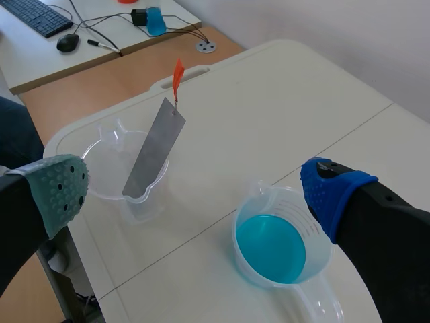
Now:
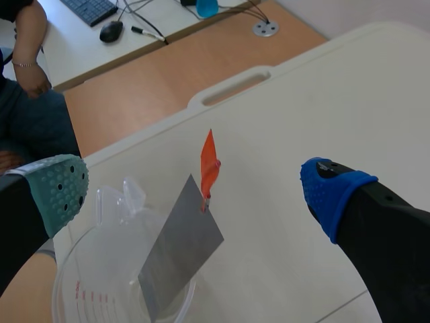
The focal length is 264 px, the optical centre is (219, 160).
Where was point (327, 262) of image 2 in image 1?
[249, 175]
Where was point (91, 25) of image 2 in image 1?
[47, 36]
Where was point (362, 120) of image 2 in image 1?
[270, 96]
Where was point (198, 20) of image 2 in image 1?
[149, 37]
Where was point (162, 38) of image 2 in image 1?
[117, 50]
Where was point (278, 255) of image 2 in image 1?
[218, 174]
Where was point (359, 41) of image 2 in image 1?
[268, 49]
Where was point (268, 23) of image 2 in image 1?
[208, 42]
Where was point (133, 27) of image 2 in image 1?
[89, 40]
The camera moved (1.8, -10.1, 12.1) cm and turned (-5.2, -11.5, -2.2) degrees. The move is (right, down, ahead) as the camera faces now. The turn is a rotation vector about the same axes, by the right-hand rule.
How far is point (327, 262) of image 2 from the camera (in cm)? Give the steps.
Match in image 1: (249, 175)
Lens distortion: small
Corrected for the turn = (249, 175) rotated by (5.2, 11.5, 2.2) degrees = (304, 153)
Disparity in y = 153 - 262 = -109 px
Pixels from centre = 153 - 160 = -7 px
Depth = (focal length * move down - pixels from centre * move ahead) / disparity = (264 * (-10.1) - (-7) * 12.1) / (-109) = (-2666.4 - (-84.7)) / (-109) = -2581.7 / (-109) = 23.7 cm
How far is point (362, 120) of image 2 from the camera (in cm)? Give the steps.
Match in image 1: (270, 96)
Lens distortion: small
Corrected for the turn = (270, 96) rotated by (5.2, 11.5, 2.2) degrees = (334, 68)
Disparity in y = 68 - 120 = -52 px
Pixels from centre = 68 - 160 = -92 px
Depth = (focal length * move down - pixels from centre * move ahead) / disparity = (264 * (-10.1) - (-92) * 12.1) / (-52) = (-2666.4 - (-1113.2)) / (-52) = -1553.2 / (-52) = 29.9 cm
